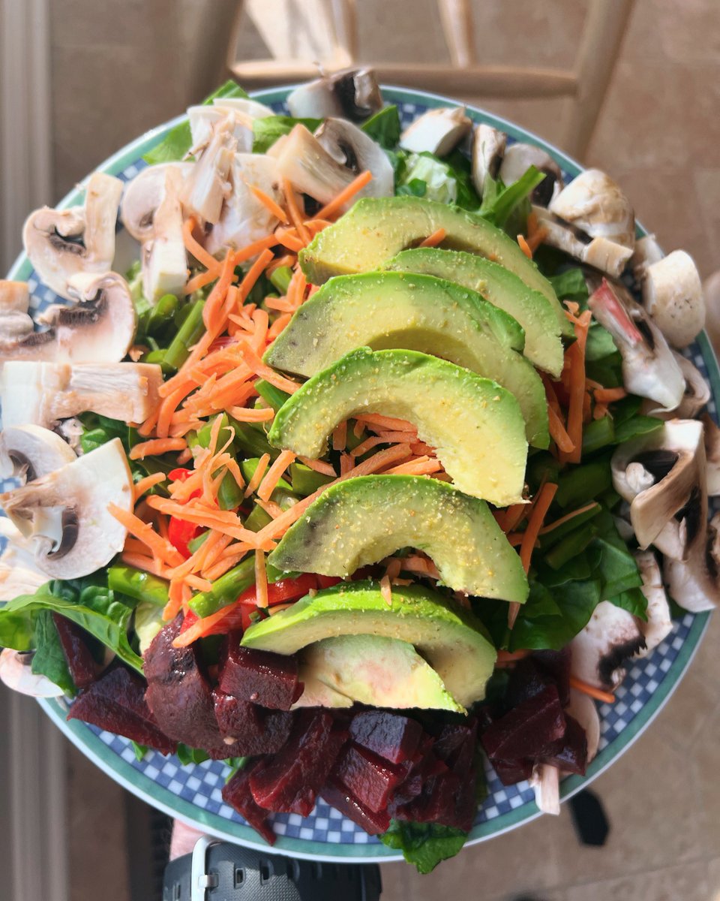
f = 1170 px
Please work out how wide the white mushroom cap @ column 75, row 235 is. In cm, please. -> 3.3
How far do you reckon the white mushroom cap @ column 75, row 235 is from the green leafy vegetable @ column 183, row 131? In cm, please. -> 5.6
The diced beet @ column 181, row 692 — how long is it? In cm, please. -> 4.0
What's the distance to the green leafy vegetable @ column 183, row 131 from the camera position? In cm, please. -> 43.2
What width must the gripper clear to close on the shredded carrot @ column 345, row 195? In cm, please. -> 0.4
